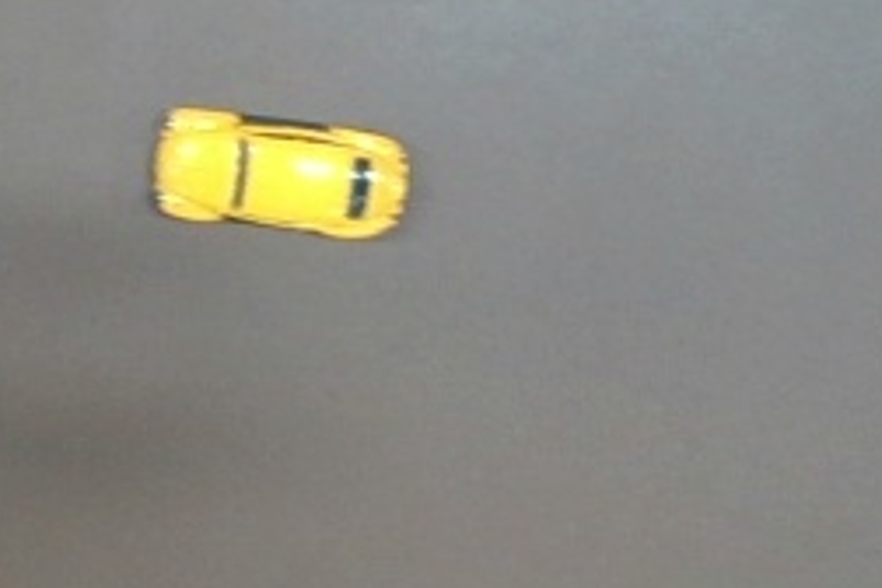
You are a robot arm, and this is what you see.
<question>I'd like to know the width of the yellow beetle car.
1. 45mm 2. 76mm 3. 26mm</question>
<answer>1. 45mm</answer>
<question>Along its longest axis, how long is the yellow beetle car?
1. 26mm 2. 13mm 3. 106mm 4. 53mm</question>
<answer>3. 106mm</answer>
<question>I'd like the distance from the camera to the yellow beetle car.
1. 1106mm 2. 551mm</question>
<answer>2. 551mm</answer>
